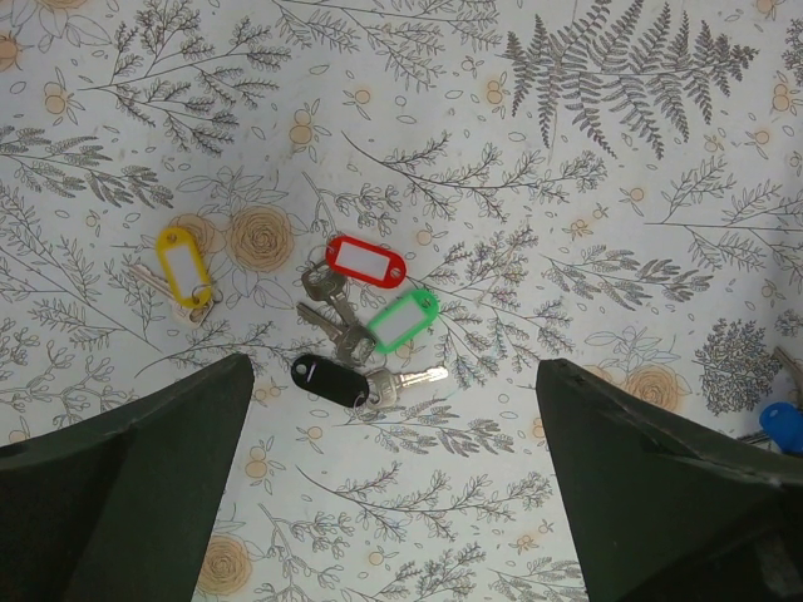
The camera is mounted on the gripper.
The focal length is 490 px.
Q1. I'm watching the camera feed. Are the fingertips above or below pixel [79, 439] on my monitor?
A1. The fingertips appear above pixel [79, 439] in the picture.

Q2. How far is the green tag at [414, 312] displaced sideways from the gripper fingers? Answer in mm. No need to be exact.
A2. Roughly 10 mm right for the green tag at [414, 312].

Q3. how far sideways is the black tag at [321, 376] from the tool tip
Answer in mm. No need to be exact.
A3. Around 45 mm left.

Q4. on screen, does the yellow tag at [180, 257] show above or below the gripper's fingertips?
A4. The yellow tag at [180, 257] appears above the gripper's fingertips in the camera image.

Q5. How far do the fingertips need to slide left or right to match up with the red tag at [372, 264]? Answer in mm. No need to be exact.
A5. For the red tag at [372, 264]: 15 mm left.

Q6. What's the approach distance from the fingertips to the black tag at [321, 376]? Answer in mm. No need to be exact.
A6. About 73 mm.

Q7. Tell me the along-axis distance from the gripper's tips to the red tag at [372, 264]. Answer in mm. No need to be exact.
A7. 124 mm more.

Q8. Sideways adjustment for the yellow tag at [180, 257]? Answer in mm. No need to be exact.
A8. Just about 125 mm left.

